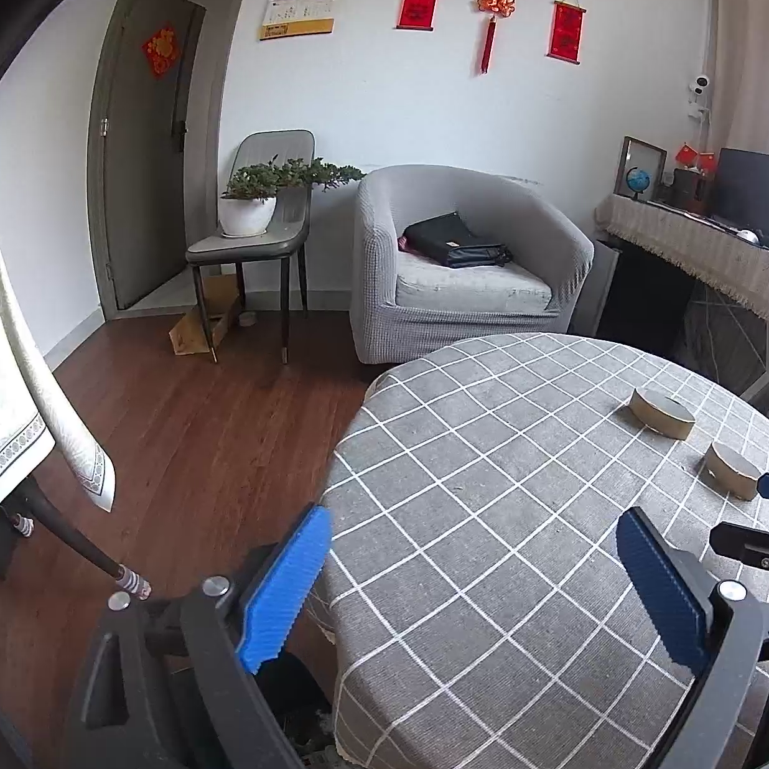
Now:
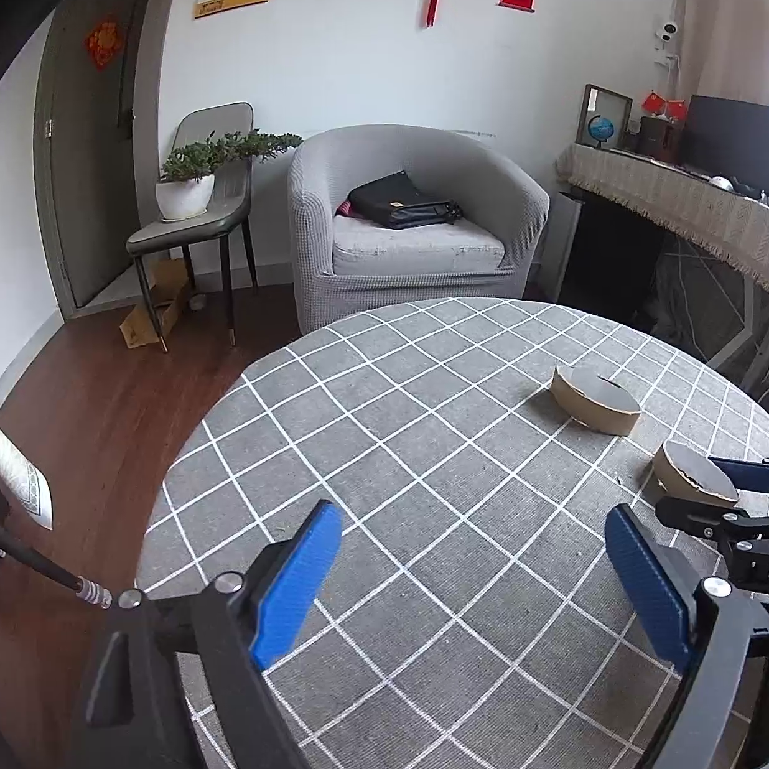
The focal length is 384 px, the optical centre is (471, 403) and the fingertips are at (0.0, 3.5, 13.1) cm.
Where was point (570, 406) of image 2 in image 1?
[645, 416]
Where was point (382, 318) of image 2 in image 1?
[494, 344]
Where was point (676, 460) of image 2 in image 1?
[723, 455]
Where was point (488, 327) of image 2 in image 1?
[575, 358]
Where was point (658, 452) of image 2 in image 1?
[708, 450]
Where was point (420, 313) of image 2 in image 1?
[522, 343]
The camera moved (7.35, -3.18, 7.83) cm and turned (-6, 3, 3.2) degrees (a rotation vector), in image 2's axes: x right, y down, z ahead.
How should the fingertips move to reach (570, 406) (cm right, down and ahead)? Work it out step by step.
Match in image 1: (645, 416)
Lens distortion: too large to triangulate
Depth by eye ≈ 24.8 cm
Right of the camera ≈ 6.6 cm
Down from the camera ≈ 0.2 cm
Offset = (right, down, depth) - fingertips = (6.6, 0.2, 24.8) - (0.0, 3.5, 13.1) = (6.6, -3.3, 11.7) cm
Between the fingers? no
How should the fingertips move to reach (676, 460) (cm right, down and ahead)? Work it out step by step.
Match in image 1: (723, 455)
Lens distortion: large, but it mostly cancels out here
Corrected for the turn = (723, 455) rotated by (6, -3, -3.2) degrees = (695, 400)
Parallax in y = 400 - 460 = -60 px
Pixels from centre = 400 - 403 = -3 px
Depth = (focal length * move down - pixels from centre * move ahead) / parallax = (384 * (-3.18) - (-3) * 7.83) / (-60) = (-1221.12 - (-23.49)) / (-60) = -1197.63 / (-60) = 20.0 cm
Right of the camera ≈ 12.0 cm
Down from the camera ≈ 3.4 cm
Offset = (right, down, depth) - fingertips = (12.0, 3.4, 20.0) - (0.0, 3.5, 13.1) = (12.0, -0.1, 6.9) cm
Between the fingers? no
